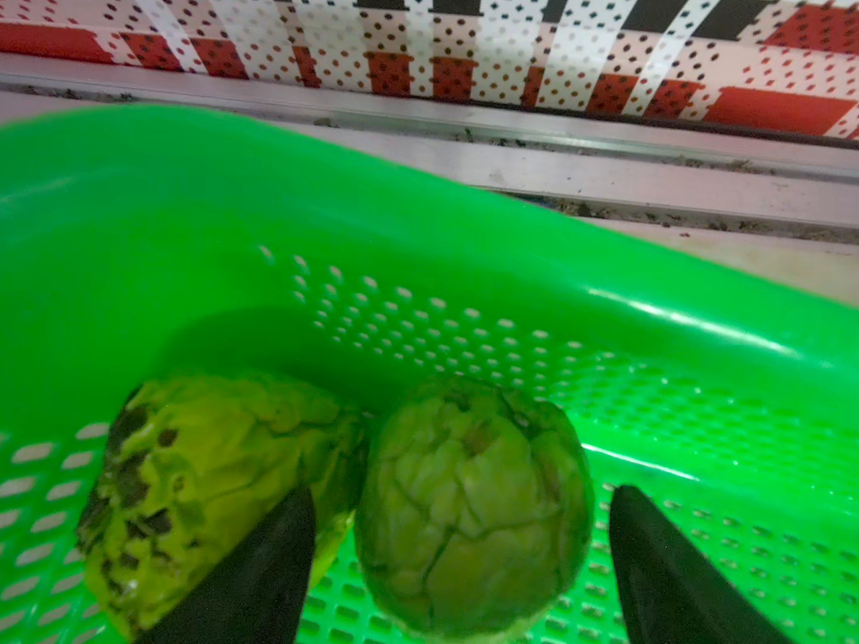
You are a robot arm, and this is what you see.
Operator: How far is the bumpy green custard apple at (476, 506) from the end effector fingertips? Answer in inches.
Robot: 0.4
